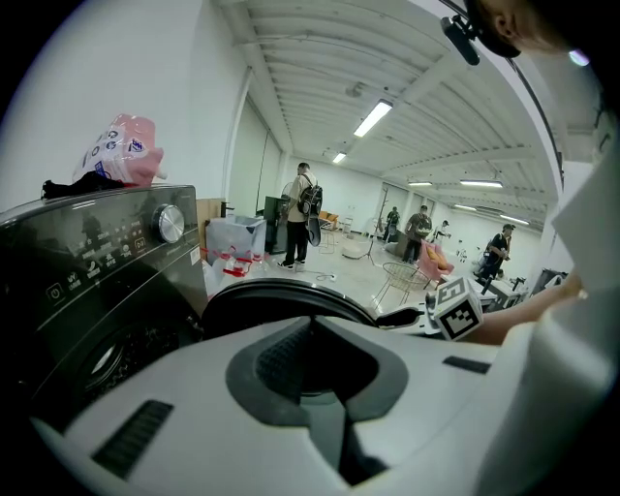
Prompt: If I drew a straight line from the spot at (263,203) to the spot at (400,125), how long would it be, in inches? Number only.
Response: 141.5

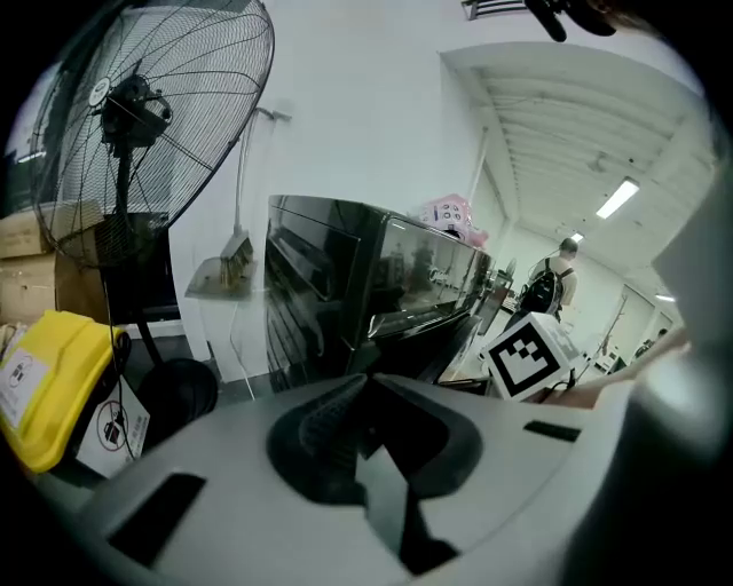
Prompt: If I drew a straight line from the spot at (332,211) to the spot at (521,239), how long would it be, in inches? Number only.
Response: 232.7

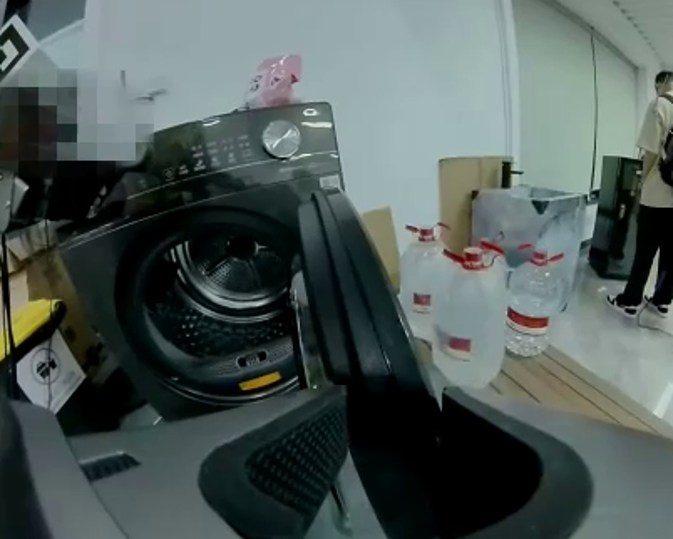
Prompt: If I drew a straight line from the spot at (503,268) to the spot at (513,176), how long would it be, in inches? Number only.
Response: 40.9

